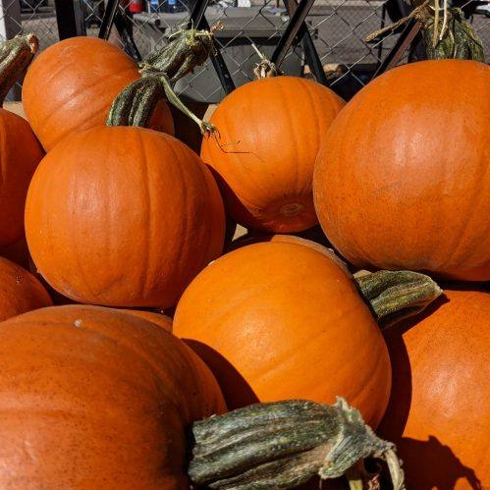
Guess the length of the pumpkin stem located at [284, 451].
In real life, the pumpkin stem located at [284, 451] is about 157 mm long.
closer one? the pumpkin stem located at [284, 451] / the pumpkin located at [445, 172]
Of the two, the pumpkin stem located at [284, 451] and the pumpkin located at [445, 172], the one nearest the camera is the pumpkin stem.
